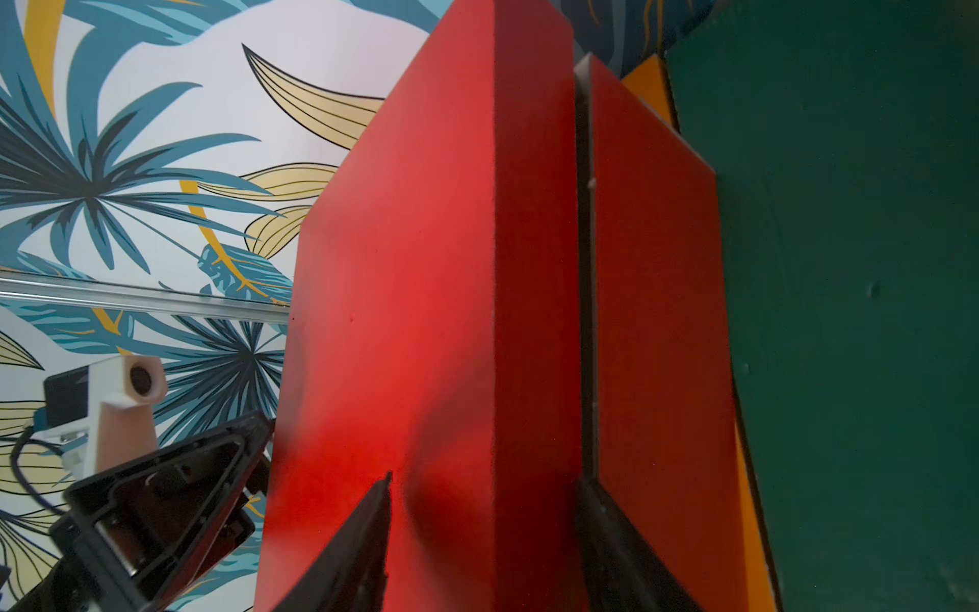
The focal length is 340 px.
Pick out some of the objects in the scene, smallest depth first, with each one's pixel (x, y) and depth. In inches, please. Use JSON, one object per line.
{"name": "orange board", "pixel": [433, 341], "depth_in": 4.0}
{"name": "orange board", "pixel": [666, 453], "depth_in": 4.9}
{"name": "orange board", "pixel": [749, 521], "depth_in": 6.3}
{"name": "orange board", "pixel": [648, 81], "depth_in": 9.1}

